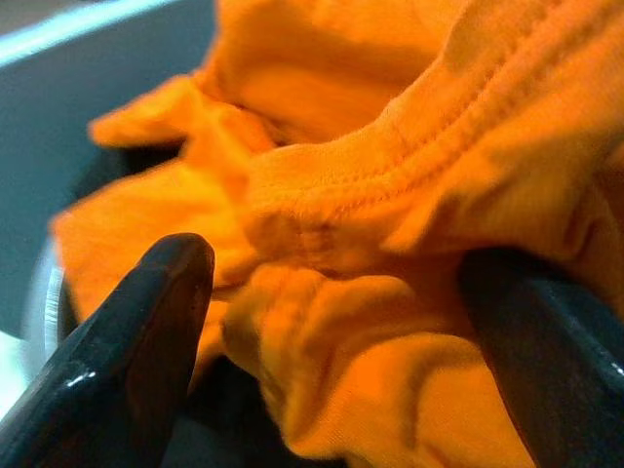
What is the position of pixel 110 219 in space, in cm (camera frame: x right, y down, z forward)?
(-7.8, -0.5, 15.0)

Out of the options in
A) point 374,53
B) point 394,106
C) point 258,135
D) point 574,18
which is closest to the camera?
point 574,18

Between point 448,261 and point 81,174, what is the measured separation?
24.7cm

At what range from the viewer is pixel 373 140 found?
86 mm

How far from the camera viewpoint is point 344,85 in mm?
121

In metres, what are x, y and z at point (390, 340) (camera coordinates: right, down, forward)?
(0.018, 0.026, 0.096)

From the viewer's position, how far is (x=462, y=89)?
0.074m

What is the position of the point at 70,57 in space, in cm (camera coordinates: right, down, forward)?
(-14.1, -10.2, 22.4)

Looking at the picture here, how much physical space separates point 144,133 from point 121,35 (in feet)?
0.313

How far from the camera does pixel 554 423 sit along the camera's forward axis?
0.220 ft

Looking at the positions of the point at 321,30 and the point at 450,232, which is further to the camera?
the point at 321,30

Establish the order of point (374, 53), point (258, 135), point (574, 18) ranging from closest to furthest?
point (574, 18)
point (374, 53)
point (258, 135)

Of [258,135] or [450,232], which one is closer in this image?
[450,232]

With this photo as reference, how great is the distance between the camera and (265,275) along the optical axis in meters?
0.102

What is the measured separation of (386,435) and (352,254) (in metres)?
0.042

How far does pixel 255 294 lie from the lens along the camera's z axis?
102 millimetres

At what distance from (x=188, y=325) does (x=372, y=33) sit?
90 millimetres

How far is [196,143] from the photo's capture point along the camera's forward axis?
0.155m

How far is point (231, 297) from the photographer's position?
117 millimetres

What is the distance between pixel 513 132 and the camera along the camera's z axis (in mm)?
68

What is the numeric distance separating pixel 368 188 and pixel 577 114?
1.51 inches

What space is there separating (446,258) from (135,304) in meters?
0.066
